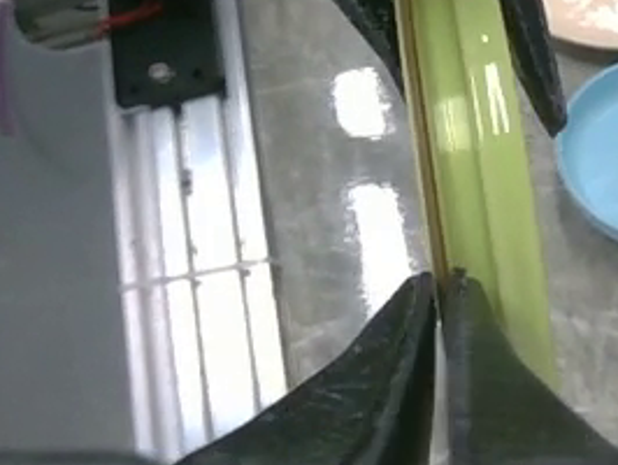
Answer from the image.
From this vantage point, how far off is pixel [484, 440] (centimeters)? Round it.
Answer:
Around 8 cm.
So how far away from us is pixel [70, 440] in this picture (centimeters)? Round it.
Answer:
Looks like 54 cm.
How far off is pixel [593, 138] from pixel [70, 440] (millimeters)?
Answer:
roughly 334 mm
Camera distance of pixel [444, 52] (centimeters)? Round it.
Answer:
Approximately 15 cm.
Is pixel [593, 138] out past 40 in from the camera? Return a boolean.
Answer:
False
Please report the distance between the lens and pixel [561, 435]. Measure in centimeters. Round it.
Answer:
Around 8 cm.
